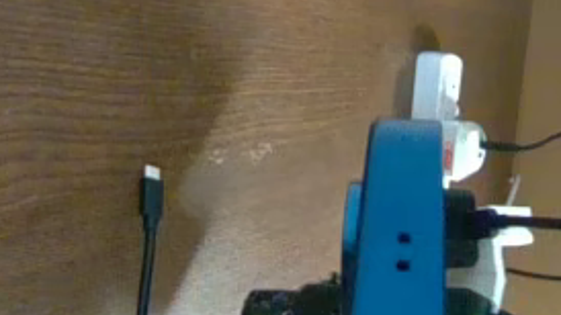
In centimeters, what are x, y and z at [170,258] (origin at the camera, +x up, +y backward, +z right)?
(-5.2, -34.8, -5.4)

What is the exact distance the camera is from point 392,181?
0.102 meters

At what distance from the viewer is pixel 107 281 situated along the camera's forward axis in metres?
0.315

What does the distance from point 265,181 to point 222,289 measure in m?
0.070

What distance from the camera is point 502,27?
79.5cm

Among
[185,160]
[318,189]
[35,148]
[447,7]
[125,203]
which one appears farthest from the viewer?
[447,7]

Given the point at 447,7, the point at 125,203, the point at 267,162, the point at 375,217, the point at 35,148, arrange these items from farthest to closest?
the point at 447,7, the point at 267,162, the point at 125,203, the point at 35,148, the point at 375,217

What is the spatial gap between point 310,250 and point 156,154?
0.170 m

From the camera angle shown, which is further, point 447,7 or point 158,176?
point 447,7

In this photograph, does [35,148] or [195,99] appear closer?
[35,148]

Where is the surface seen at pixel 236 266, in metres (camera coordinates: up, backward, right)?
(-0.064, -0.397, -0.025)

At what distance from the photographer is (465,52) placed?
68.7 centimetres

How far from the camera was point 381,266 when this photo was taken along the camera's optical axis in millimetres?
89

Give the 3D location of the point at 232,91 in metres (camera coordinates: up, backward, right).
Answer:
(0.035, -0.373, -0.024)

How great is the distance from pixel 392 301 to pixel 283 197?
13.48 inches

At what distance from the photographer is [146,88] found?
321 millimetres

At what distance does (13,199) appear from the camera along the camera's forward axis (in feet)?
0.889

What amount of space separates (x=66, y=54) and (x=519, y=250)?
2.688 ft

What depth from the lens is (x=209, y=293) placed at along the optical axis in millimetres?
377

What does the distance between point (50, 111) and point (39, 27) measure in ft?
0.103

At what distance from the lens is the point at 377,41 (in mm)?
511

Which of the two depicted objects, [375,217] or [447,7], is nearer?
[375,217]

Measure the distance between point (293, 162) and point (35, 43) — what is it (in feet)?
0.640
